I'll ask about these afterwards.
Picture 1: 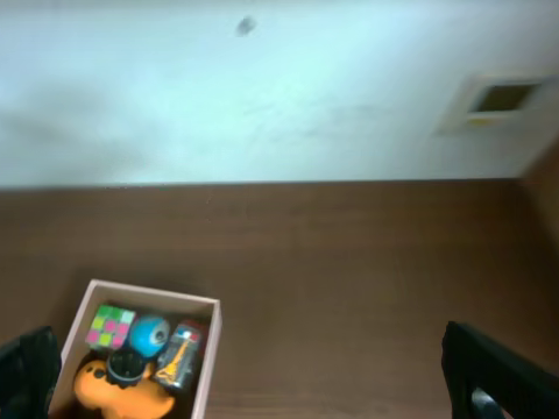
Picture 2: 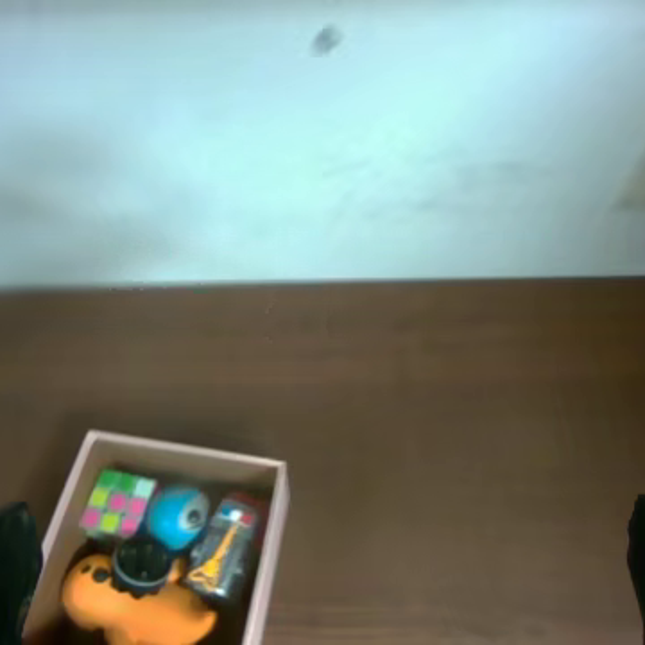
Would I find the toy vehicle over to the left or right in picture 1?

Left.

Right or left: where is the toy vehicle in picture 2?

Left.

